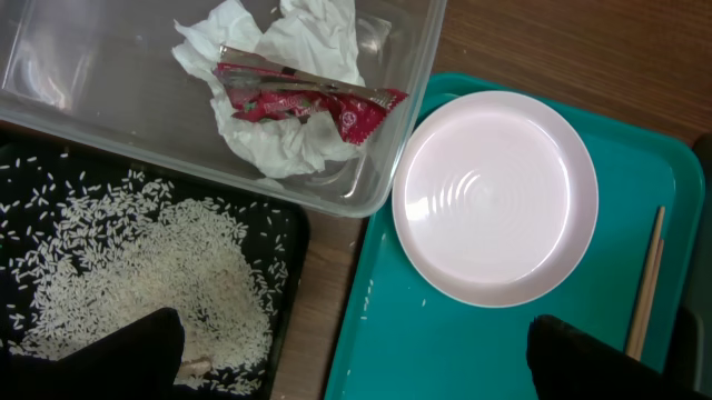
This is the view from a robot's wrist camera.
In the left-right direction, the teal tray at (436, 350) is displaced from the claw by 0.072 m to the right.
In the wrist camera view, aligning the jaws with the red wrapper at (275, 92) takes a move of 0.057 m to the left and 0.029 m up.
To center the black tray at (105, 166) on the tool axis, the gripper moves 0.207 m to the left and 0.032 m down.
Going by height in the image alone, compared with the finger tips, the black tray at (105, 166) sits higher.
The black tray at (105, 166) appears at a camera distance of 0.294 m.
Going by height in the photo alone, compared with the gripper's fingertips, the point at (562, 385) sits lower.
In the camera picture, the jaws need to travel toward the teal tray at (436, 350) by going down.
